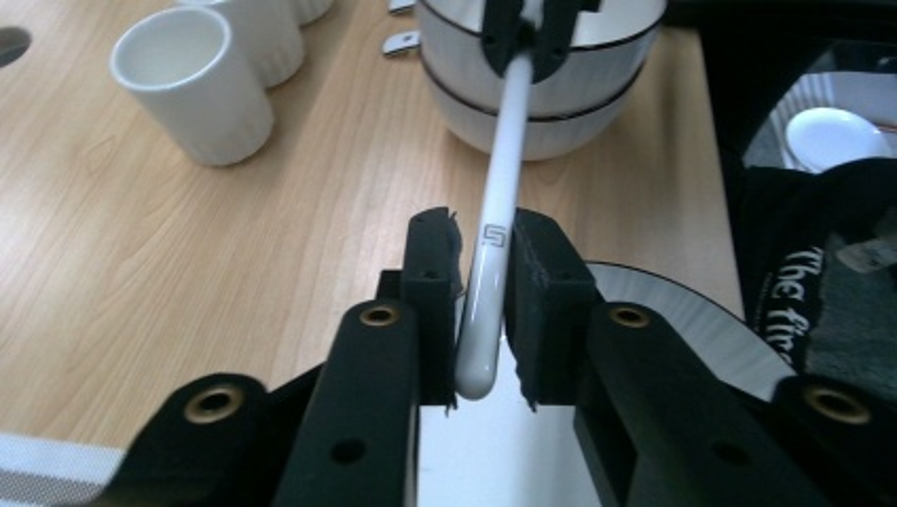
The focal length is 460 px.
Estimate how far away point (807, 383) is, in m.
0.06
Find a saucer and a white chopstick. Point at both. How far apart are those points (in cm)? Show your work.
Saucer: at (832, 138), depth ≈ 105.0 cm
White chopstick: at (481, 322), depth ≈ 9.6 cm
Gap across the image ≈ 92.4 cm
Depth gap = 105.0 - 9.6 = 95.4 cm
Distance = sqrt(gap across the image^2 + depth gap^2) = sqrt(92.4^2 + 95.4^2) = 132.8 cm
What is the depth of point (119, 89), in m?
0.32
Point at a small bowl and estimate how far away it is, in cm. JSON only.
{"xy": [559, 132], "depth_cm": 21.7}
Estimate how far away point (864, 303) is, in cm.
25.1
